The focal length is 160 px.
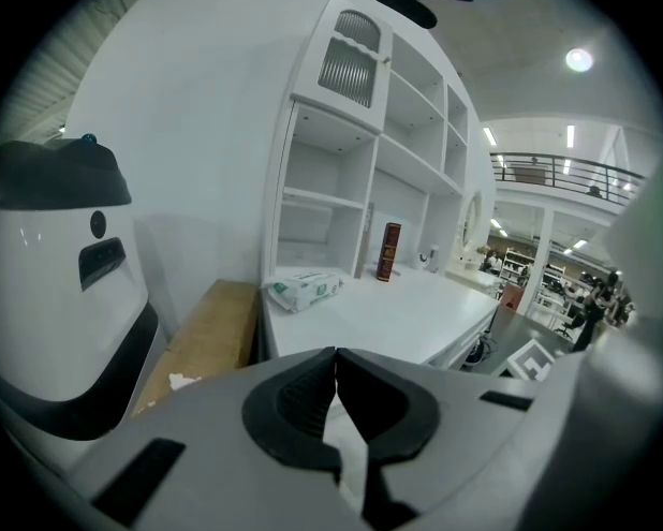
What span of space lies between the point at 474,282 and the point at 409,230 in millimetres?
697

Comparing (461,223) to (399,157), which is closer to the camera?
(399,157)

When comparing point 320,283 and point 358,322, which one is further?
point 320,283

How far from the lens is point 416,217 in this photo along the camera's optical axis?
3.244 feet

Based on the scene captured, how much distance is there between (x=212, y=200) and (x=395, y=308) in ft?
2.38

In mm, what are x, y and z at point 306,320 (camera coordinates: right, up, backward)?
(-48, -104, -296)

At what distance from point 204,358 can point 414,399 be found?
35.0cm

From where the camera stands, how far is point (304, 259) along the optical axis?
69.1 cm

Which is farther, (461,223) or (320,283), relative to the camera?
(461,223)

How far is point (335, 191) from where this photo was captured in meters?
0.69

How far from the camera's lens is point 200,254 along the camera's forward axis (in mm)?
553

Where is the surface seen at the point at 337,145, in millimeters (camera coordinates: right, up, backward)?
(21, 467, -547)

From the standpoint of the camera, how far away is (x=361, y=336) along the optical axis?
0.27 meters

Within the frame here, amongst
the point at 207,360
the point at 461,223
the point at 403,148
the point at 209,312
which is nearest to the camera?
the point at 207,360

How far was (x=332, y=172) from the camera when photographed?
2.147 ft

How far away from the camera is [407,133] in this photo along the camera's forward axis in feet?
2.43

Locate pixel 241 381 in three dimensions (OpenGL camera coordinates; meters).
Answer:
(-0.043, -0.055, -0.062)

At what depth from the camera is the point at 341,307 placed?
36.7 cm

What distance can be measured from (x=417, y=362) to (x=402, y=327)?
0.10 m

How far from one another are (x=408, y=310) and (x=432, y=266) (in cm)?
71.7

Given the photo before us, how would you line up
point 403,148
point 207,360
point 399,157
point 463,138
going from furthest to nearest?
point 463,138 > point 399,157 > point 403,148 > point 207,360

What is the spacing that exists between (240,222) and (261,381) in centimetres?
65.9

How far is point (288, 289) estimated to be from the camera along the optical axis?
12.31 inches
